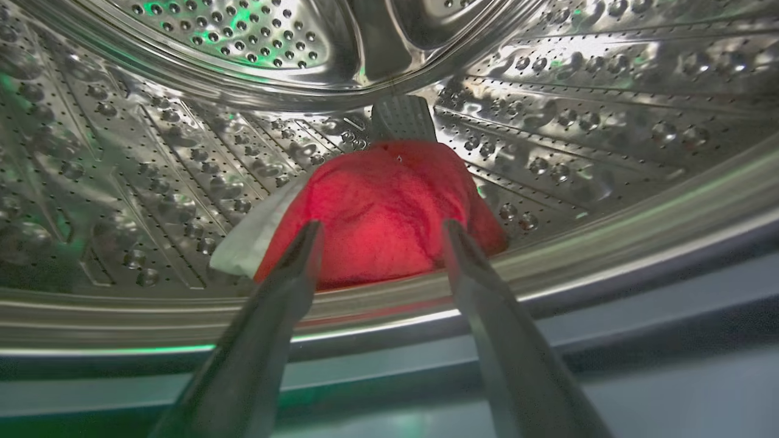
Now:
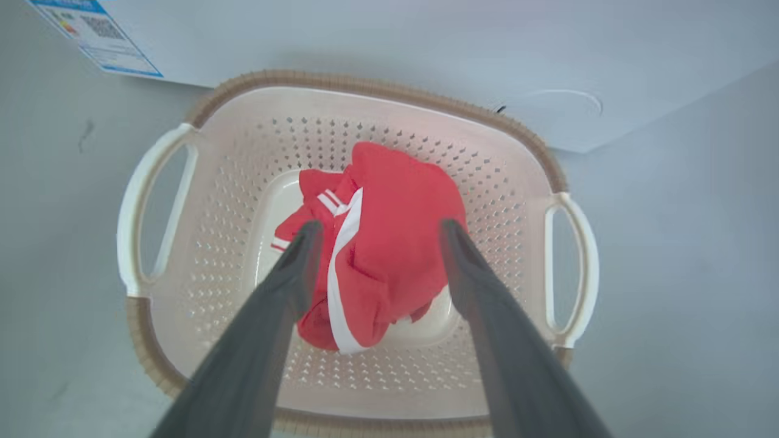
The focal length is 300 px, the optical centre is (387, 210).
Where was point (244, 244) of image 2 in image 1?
out of view
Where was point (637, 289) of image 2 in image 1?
out of view
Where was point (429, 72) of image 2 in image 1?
out of view
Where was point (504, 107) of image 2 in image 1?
out of view
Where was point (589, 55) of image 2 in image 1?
out of view
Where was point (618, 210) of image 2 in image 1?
out of view
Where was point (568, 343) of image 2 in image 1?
out of view
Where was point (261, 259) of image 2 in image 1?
out of view
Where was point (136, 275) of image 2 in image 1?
out of view
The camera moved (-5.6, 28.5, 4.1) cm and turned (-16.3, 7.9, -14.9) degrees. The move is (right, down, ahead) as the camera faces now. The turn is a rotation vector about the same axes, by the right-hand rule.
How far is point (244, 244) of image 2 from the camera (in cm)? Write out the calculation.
Match in image 1: out of view, so can't triangulate
Depth by eye ≈ 32.5 cm
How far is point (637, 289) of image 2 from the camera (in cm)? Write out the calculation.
Match in image 1: out of view, so can't triangulate
Depth by eye ≈ 40.9 cm
